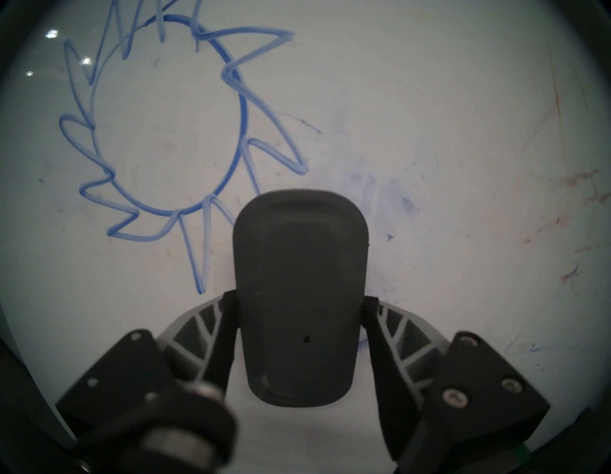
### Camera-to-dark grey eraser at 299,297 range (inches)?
approx. 4.0 inches

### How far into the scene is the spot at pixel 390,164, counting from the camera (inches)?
approx. 4.3 inches

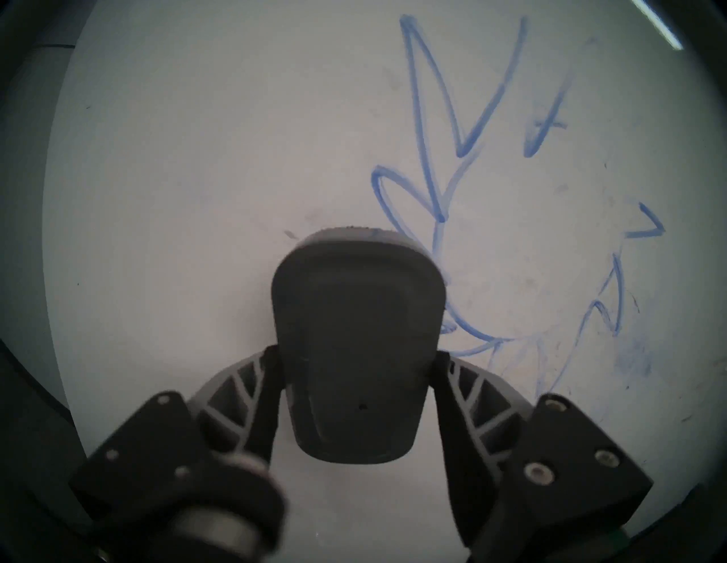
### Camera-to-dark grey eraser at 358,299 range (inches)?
approx. 3.6 inches

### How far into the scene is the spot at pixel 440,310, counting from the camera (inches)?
approx. 3.7 inches

